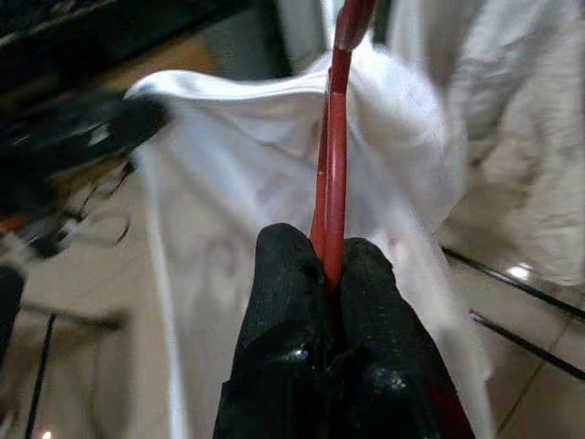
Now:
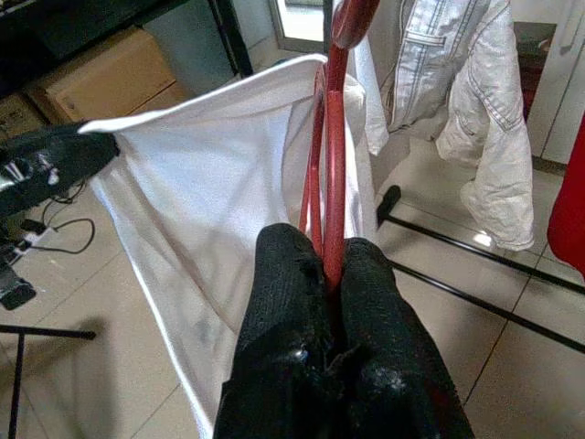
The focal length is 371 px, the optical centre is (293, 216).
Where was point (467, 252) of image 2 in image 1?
[506, 285]
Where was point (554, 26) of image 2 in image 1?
out of view
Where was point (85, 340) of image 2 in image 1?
[109, 331]
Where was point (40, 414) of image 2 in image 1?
[61, 398]
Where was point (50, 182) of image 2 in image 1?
moved
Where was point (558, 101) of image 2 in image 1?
out of view
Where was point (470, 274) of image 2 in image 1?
[506, 308]
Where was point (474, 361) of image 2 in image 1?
[505, 401]
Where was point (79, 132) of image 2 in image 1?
moved
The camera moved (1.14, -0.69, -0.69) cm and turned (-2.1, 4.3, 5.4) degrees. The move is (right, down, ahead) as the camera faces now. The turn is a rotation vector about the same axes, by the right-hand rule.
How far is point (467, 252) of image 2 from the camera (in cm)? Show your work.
Match in image 1: (506, 285)
Lens distortion: small
Without the rotation = (506, 285) rotated by (2.1, -4.3, -5.4) degrees = (474, 250)
Disparity in x = 474 - 467 = 7 px, too small to triangulate
Depth: about 94.2 cm
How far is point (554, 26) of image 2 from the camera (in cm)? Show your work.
Match in image 1: out of view, so can't triangulate
Depth: about 82.1 cm
